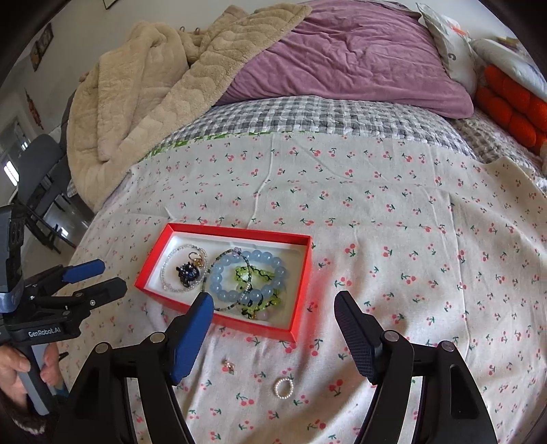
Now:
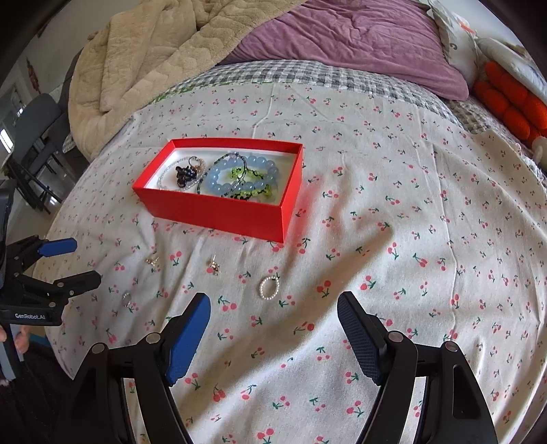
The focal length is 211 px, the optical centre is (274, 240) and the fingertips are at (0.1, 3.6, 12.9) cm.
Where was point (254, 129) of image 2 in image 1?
[256, 199]
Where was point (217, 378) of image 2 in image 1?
out of view
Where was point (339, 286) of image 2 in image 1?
[351, 385]
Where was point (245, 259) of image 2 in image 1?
[259, 360]
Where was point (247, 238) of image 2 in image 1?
[259, 338]
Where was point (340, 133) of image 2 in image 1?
[351, 197]
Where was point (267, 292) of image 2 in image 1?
[282, 392]
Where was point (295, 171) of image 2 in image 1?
[306, 270]
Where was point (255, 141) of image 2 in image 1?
[258, 231]
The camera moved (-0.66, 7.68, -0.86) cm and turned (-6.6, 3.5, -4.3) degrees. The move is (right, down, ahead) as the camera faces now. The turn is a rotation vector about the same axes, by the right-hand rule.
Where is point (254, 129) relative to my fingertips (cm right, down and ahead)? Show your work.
In image 1: (256, 199)
Lens distortion: too large to triangulate
Estimated depth: about 29.2 cm
Right of the camera: about -3.0 cm
Down from the camera: about -17.1 cm
Offset = (right, down, depth) - fingertips = (-3.0, -17.1, 29.2) - (0.1, 3.6, 12.9) = (-3.1, -20.7, 16.3) cm
If I closed now, would that point be between the fingertips? no
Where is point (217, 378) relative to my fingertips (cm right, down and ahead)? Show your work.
In image 1: out of view, so can't triangulate
Estimated depth: about 14.2 cm
Right of the camera: about -4.7 cm
Down from the camera: about 11.4 cm
Offset = (right, down, depth) - fingertips = (-4.7, 11.4, 14.2) - (0.1, 3.6, 12.9) = (-4.8, 7.8, 1.3) cm
If I closed now, would that point be between the fingertips? no
